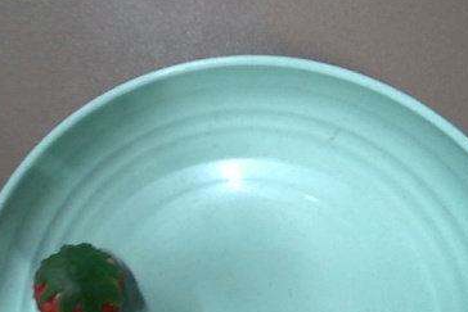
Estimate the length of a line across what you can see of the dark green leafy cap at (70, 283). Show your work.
Physical span ≈ 2.5 cm
Opposite edges: (44, 285), (118, 280)
Span in pixels = √((118 - 44)² + (285 - 280)²) = 74 px
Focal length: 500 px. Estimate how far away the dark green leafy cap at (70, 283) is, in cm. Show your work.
Distance from the camera = focal length · physical span / span in pixels = 500 · 2.5 / 74 = 16.9 cm
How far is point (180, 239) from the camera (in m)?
0.185
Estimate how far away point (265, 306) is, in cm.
18.1
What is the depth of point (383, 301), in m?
0.175
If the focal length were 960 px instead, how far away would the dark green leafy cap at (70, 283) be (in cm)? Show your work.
Distance from the camera = focal length · physical span / span in pixels = 960 · 2.5 / 74 = 32.4 cm
